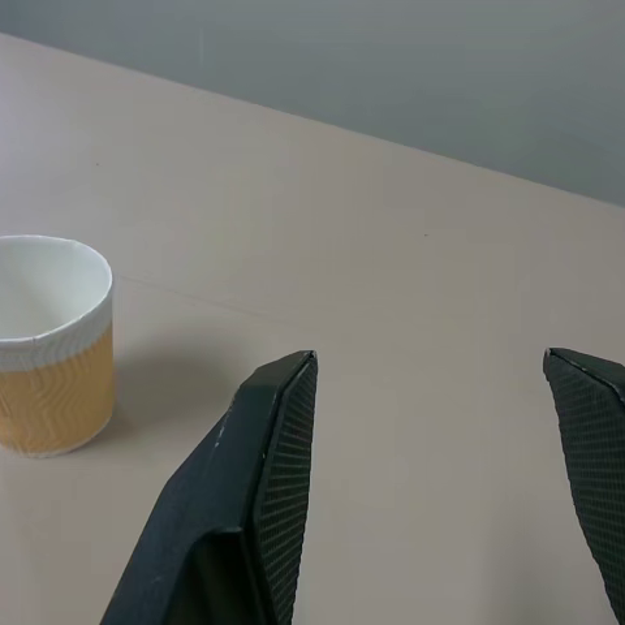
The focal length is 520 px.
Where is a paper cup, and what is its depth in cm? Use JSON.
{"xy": [39, 350], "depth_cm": 20.5}
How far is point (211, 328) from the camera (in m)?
0.333
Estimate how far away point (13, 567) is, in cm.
20.7
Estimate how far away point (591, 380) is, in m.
0.083
